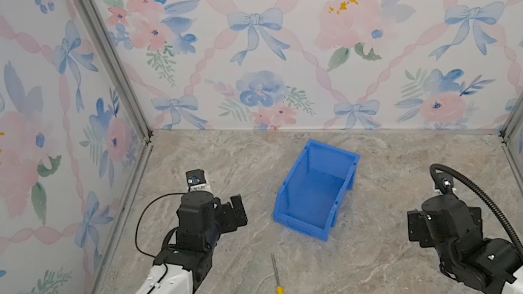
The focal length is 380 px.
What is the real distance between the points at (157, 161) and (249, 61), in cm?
41.4
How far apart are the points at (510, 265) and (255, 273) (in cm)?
58.1
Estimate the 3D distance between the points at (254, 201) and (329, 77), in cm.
41.8
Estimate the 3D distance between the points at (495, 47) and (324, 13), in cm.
47.7
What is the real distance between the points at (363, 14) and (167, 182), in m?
0.711
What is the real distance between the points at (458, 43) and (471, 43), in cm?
3.5
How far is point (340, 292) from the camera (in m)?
0.900
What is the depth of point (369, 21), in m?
0.974
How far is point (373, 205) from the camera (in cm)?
105.4
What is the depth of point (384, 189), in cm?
108.9
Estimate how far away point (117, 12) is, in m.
0.945
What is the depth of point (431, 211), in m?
0.605
